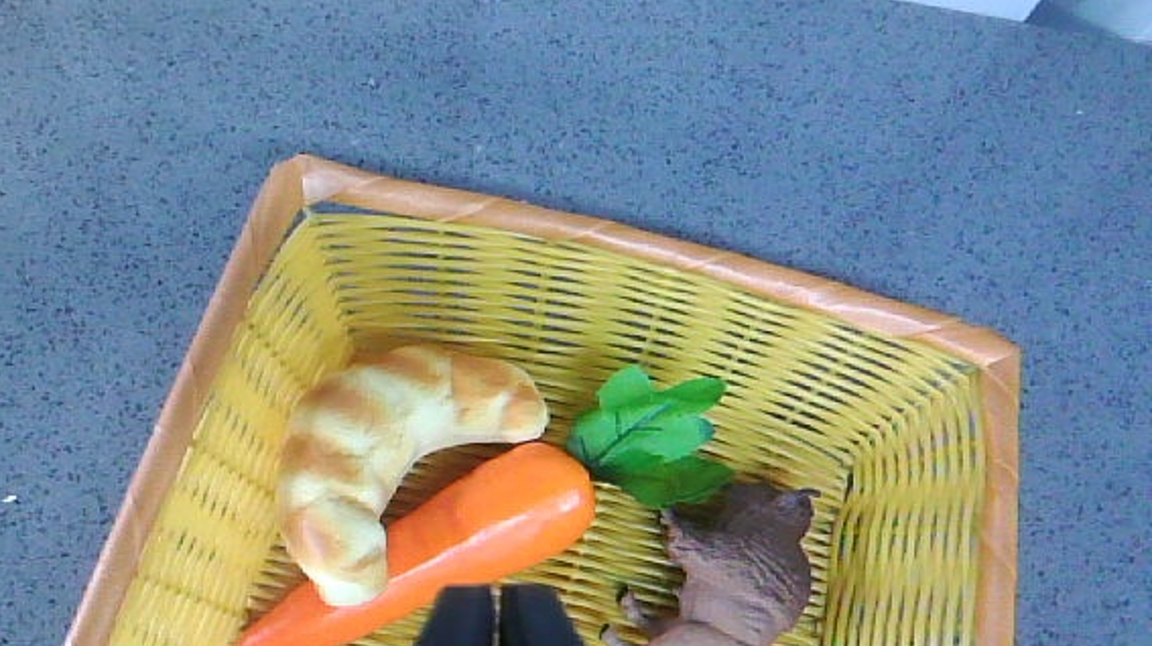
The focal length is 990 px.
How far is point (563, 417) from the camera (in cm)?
39.3
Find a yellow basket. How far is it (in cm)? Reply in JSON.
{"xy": [238, 338], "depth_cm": 33.4}
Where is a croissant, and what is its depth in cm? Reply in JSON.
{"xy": [385, 458], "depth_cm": 34.3}
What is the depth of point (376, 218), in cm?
35.8
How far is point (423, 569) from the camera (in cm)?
34.6
